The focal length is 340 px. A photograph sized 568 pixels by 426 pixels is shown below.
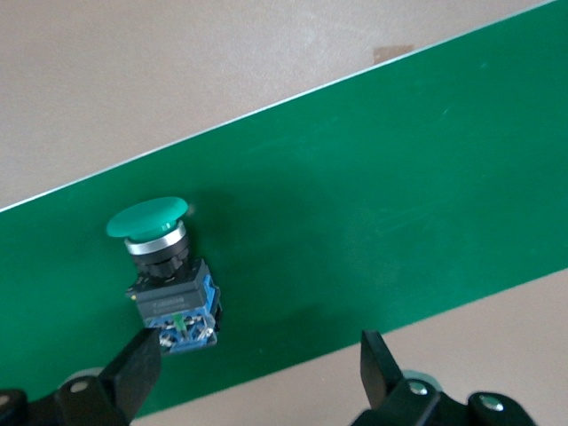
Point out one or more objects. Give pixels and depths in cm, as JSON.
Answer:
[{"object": "green button", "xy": [164, 266], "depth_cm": 17.1}, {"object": "belt", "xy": [399, 195], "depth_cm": 19.3}]

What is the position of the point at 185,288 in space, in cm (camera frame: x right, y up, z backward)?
(-5.0, -3.7, -17.1)

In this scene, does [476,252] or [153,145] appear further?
[153,145]

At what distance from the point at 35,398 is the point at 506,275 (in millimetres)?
300

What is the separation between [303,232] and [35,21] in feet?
0.72

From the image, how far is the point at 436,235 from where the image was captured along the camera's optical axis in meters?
0.20

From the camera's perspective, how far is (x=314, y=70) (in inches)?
9.42

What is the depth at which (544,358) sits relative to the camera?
306 millimetres

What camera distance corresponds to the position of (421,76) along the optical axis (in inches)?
7.01

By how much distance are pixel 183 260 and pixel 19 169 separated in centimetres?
16.3

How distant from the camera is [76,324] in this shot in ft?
0.66

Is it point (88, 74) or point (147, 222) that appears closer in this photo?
point (147, 222)

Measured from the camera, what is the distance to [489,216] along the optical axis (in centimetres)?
19.8

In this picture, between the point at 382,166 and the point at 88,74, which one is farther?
the point at 88,74

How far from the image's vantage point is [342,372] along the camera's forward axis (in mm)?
299

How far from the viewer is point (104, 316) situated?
0.662 ft

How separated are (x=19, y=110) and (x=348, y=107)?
0.735ft

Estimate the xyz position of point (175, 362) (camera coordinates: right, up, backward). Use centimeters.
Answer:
(-6.9, -9.2, -21.2)
